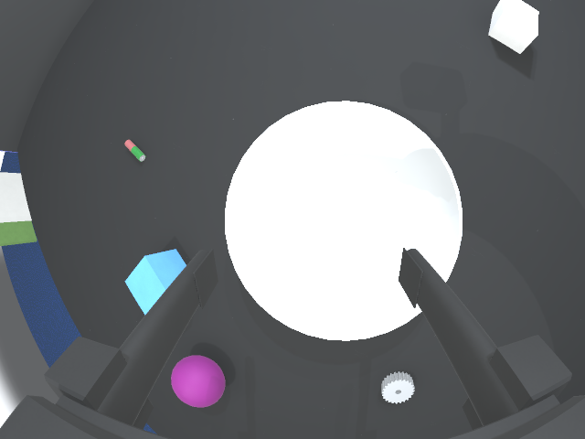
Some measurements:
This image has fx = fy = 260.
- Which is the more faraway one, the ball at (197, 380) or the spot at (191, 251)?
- the spot at (191, 251)
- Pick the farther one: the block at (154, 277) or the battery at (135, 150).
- the battery
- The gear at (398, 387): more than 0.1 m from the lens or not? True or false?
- true
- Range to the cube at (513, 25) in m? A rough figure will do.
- about 0.15 m
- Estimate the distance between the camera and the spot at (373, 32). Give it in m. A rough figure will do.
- about 0.22 m
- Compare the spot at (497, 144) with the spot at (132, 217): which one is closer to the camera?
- the spot at (497, 144)
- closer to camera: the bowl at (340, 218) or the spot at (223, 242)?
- the bowl at (340, 218)
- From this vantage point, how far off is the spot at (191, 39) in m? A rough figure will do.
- about 0.28 m
